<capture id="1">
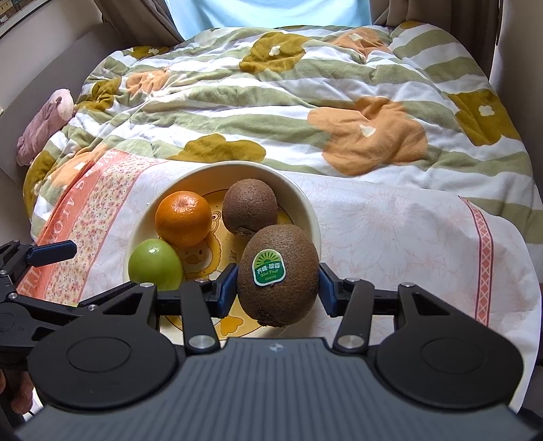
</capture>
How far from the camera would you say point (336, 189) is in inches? 10.7
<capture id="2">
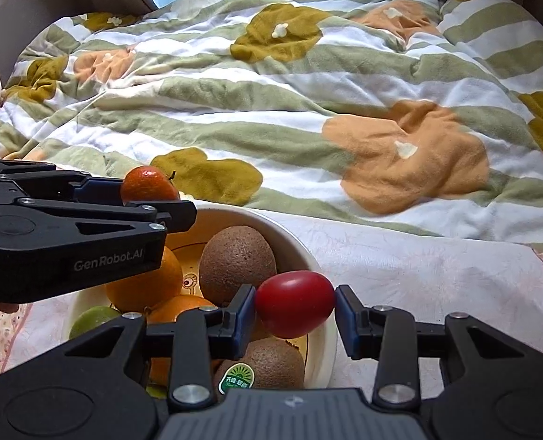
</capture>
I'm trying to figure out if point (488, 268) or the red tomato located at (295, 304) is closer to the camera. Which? red tomato located at (295, 304)
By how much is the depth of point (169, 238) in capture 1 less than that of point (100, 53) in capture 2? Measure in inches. 28.3
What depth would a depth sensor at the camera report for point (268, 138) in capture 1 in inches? 22.9
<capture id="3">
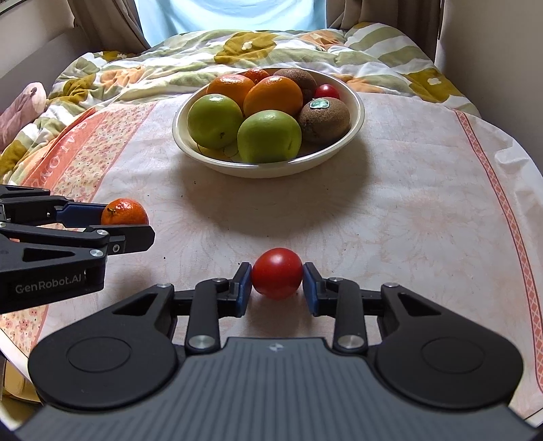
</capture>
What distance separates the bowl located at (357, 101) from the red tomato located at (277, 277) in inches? 8.0
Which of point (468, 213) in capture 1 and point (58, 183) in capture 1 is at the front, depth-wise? point (468, 213) in capture 1
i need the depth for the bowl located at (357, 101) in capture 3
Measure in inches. 9.5
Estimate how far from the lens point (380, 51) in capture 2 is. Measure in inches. 24.7
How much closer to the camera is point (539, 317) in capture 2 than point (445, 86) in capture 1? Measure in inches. 15.8
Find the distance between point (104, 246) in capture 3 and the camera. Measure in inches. 4.4
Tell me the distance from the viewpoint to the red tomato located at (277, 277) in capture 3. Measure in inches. 5.1
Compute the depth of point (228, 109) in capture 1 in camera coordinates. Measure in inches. 27.7
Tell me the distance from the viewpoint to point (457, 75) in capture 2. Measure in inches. 22.3
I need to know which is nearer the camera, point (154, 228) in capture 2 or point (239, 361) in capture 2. point (154, 228) in capture 2
